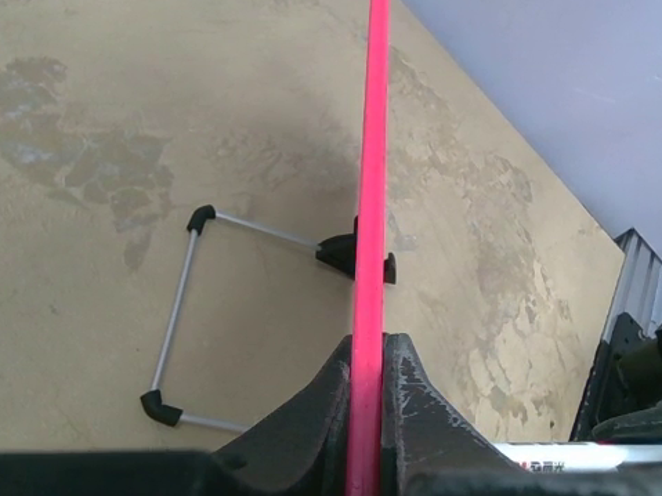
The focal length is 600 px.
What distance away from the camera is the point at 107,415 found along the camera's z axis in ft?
1.140

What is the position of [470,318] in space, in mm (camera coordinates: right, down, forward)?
(134, 67, 554)

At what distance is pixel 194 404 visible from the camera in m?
0.375

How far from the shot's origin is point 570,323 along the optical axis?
0.641 meters

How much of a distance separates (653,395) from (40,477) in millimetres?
672

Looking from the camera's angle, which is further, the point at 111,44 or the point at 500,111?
the point at 500,111

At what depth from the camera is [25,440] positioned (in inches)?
12.68

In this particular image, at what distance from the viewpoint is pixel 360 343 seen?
4.83 inches

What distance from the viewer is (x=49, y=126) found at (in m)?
0.421

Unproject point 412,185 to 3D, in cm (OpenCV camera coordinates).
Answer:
(8.6, -6.4, 60.8)

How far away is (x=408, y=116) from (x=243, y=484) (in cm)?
65.5

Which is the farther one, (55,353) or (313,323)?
(313,323)

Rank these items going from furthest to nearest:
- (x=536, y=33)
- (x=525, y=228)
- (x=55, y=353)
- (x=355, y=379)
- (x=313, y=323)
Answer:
(x=536, y=33)
(x=525, y=228)
(x=313, y=323)
(x=55, y=353)
(x=355, y=379)

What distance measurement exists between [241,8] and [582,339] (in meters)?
0.504

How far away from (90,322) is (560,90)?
679 millimetres

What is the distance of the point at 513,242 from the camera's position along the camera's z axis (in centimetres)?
66.0

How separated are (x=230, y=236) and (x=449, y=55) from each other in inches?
19.65

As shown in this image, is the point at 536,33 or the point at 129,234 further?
the point at 536,33

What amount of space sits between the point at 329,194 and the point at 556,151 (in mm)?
459

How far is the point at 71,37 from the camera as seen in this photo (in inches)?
18.44

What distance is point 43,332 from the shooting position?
0.352m

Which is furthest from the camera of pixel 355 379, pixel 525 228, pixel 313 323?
pixel 525 228

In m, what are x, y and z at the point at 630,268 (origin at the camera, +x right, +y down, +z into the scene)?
(0.417, 0.029, 0.777)
